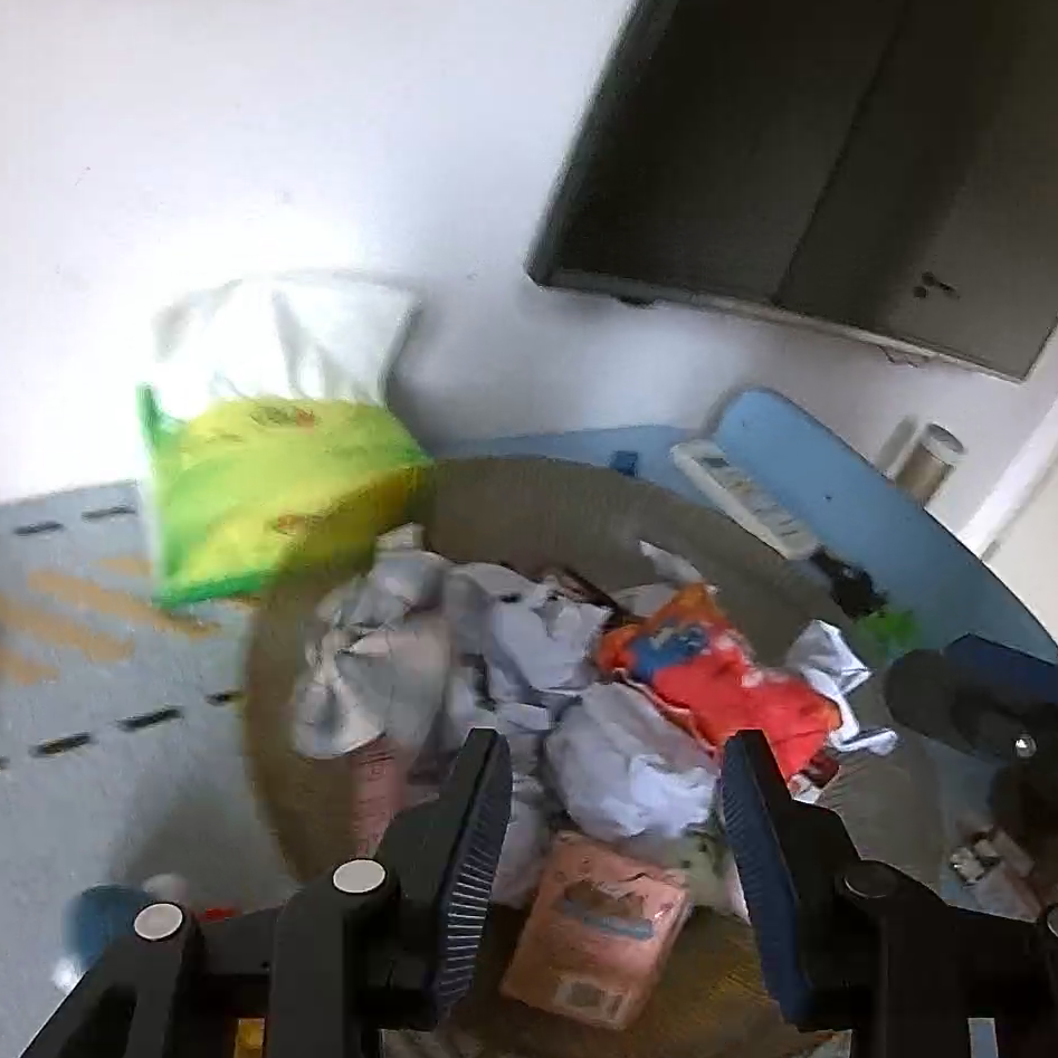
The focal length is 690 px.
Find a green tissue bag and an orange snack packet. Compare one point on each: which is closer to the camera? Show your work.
Green tissue bag: at (273, 487), depth ≈ 25.5 cm
Orange snack packet: at (717, 687), depth ≈ 22.6 cm
Compare the depths: 22.6 < 25.5
Answer: orange snack packet
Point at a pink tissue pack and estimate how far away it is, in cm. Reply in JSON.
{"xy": [597, 923], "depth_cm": 17.9}
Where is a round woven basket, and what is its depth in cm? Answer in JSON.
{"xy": [351, 542], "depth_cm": 24.9}
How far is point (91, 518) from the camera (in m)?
0.27
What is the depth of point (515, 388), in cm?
43.8
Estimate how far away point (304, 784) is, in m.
0.18
